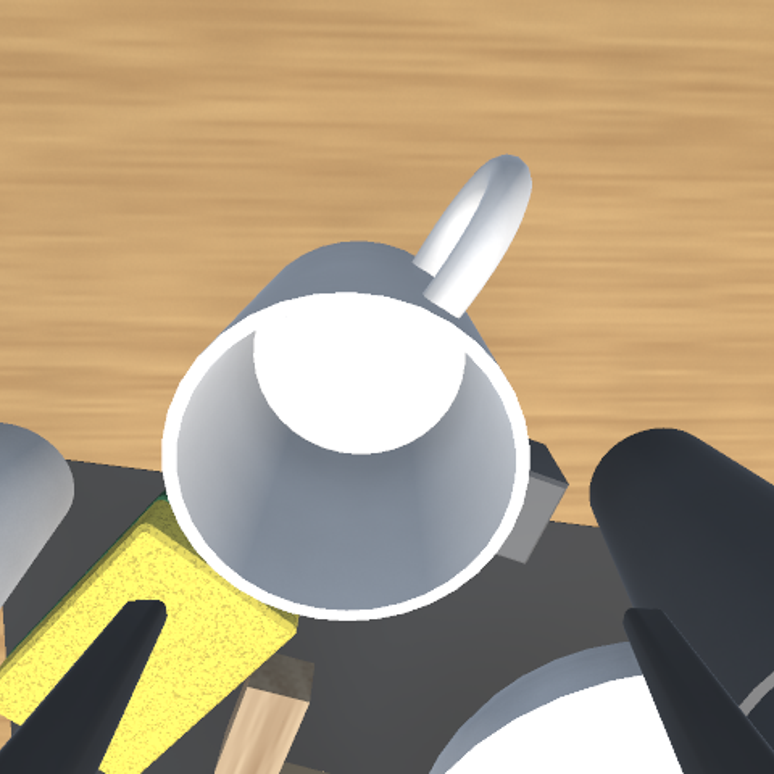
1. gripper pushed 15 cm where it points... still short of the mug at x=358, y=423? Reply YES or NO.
NO
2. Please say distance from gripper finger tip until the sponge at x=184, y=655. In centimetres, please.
~16.3 cm
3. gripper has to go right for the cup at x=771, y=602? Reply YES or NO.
YES
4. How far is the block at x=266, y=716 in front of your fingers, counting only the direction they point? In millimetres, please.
~97 mm
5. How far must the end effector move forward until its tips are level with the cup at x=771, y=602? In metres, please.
~0.030 m
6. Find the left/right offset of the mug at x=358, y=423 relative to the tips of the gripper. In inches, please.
left 0.6 in
